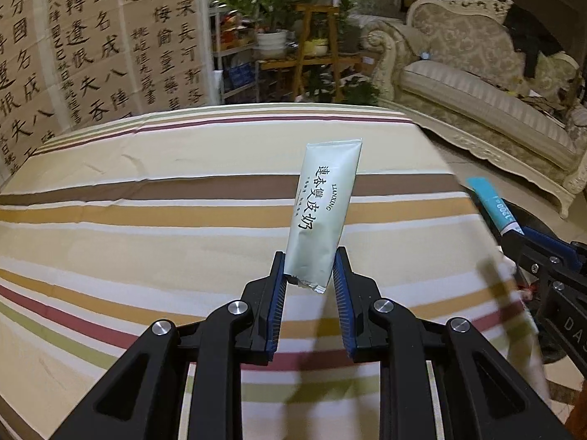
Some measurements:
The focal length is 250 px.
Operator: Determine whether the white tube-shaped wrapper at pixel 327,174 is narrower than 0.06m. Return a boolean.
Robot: True
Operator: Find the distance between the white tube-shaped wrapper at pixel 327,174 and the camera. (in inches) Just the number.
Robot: 5.0
